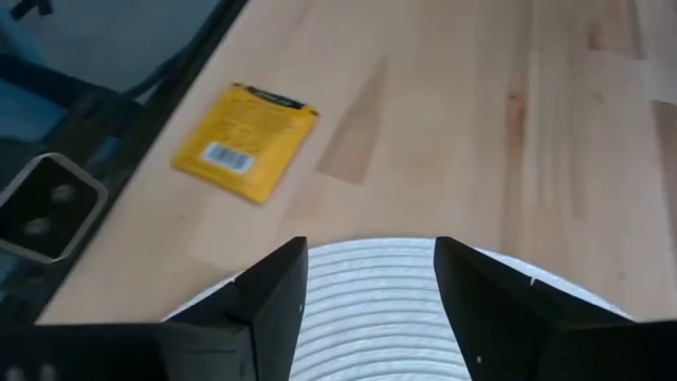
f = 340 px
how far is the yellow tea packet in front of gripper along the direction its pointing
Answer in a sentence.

Only counting the approach direction, the yellow tea packet is forward of the fingertip plane by 10.8 centimetres.

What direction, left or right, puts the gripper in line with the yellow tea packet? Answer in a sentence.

To grasp the yellow tea packet, the jaws have to slide left.

